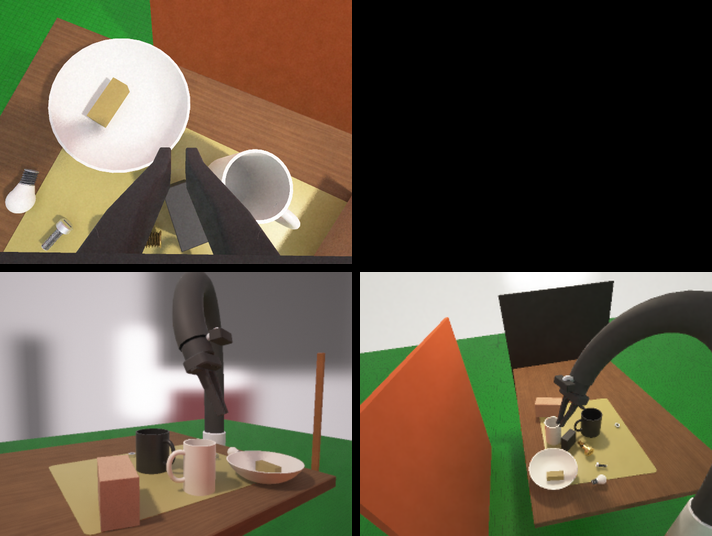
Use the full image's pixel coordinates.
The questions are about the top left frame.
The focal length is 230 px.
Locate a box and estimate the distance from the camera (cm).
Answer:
(184, 216), 23.2 cm

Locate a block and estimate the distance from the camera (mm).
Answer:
(108,102), 284 mm

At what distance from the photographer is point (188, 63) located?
0.991 m

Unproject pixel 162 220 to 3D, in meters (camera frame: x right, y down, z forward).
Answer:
(-0.018, 0.113, 0.288)

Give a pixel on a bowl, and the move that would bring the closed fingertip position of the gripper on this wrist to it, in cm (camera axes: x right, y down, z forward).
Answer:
(136,117), offset (-5.5, -3.9, 15.2)

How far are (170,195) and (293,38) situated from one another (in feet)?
2.013

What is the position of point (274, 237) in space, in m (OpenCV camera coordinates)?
(0.126, 0.135, 0.292)

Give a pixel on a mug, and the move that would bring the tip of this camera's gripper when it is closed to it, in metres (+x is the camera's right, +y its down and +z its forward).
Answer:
(259, 185), offset (0.098, 0.044, 0.117)

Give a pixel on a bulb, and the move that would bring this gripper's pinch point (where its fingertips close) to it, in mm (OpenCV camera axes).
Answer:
(23,193), offset (-178, 51, 106)

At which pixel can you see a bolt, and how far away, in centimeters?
(58,233), 26.6 centimeters

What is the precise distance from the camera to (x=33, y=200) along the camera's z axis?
270 mm

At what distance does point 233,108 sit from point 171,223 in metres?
0.176

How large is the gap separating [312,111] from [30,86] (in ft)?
3.359

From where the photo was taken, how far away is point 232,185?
29.7cm

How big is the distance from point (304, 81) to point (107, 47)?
73.8 cm

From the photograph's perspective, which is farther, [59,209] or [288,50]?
[288,50]

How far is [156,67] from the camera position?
0.303 meters

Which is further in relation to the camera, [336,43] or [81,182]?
[336,43]

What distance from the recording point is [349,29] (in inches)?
21.42

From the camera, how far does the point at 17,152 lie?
0.296m

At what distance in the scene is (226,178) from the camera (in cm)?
29.8

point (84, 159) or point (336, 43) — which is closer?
point (84, 159)

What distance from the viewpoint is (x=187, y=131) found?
0.312 metres
